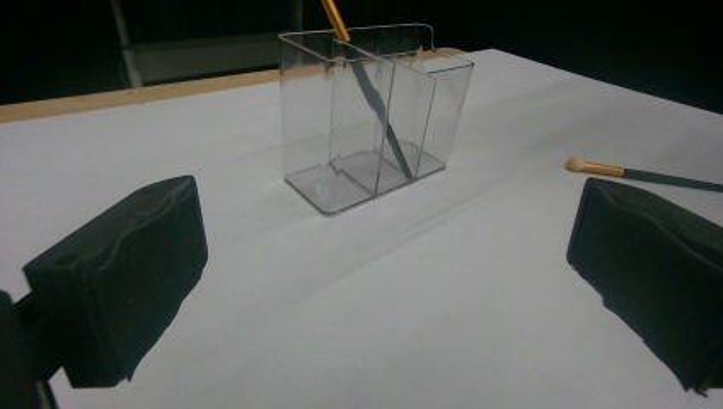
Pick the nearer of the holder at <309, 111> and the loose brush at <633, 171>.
the holder
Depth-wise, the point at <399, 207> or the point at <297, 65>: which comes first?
the point at <297, 65>
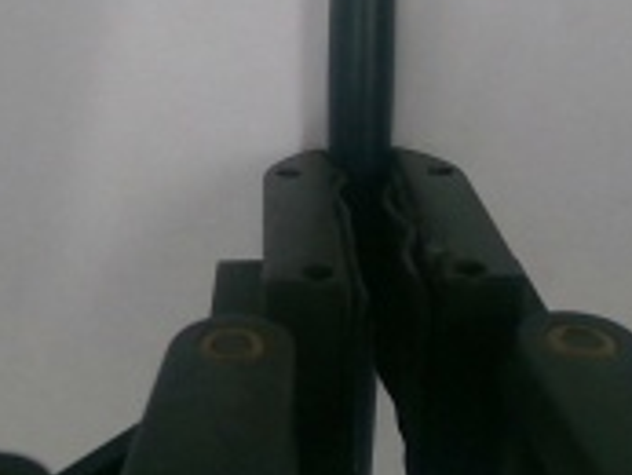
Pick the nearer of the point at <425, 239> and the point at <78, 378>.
the point at <425, 239>
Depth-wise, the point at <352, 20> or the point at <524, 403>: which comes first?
the point at <524, 403>
